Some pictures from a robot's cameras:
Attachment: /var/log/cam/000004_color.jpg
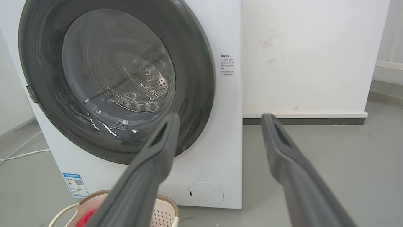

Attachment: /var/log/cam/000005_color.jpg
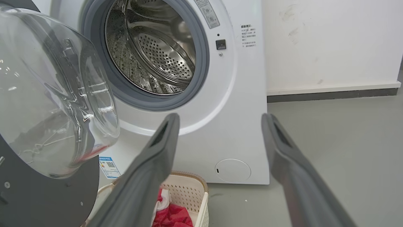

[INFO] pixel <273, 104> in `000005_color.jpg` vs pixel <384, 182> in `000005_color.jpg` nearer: pixel <384, 182> in `000005_color.jpg`
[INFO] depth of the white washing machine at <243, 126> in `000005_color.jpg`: 559 mm
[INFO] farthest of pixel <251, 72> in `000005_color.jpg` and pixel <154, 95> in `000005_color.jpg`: pixel <154, 95> in `000005_color.jpg`
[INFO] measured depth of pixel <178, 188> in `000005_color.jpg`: 639 mm
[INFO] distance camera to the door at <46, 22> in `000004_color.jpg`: 480 mm
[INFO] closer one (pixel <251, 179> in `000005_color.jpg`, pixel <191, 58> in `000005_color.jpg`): pixel <251, 179> in `000005_color.jpg`
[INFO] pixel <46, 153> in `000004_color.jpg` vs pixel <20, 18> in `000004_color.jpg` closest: pixel <20, 18> in `000004_color.jpg`
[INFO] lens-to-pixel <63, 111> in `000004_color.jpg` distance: 580 mm
